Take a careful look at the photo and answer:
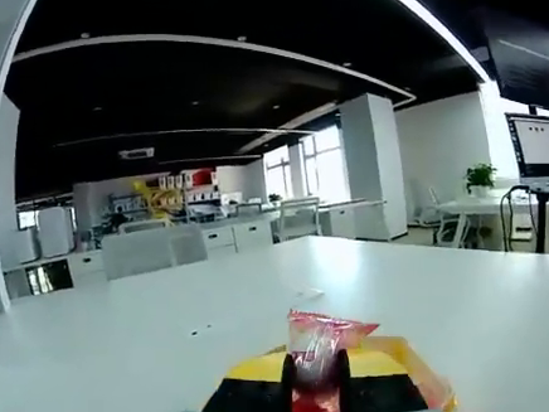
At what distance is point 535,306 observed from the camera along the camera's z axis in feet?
0.764

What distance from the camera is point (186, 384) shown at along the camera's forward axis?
0.857 ft

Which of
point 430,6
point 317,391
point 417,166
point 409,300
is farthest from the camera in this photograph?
point 417,166

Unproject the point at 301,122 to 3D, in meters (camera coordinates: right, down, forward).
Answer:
(0.522, -1.716, 5.290)

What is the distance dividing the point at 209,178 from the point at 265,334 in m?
6.038

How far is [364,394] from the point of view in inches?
2.29

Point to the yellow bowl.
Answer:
(411, 368)

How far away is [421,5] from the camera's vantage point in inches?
61.82

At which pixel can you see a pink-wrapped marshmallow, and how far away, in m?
(319, 348), 0.100 m

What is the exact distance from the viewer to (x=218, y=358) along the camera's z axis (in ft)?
1.055

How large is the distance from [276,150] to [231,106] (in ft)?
5.348

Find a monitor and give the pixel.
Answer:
(544, 146)

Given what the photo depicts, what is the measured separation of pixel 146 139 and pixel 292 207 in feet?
13.672

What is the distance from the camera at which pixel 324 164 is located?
524.8cm

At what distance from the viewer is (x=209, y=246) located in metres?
2.284

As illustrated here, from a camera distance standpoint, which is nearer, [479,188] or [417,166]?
[479,188]

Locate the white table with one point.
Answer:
[144,330]

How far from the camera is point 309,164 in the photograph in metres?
5.414

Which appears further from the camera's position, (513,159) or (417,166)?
(417,166)

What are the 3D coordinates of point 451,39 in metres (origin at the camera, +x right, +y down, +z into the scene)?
(1.829, -1.891, 2.007)

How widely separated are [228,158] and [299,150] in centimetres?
186.5
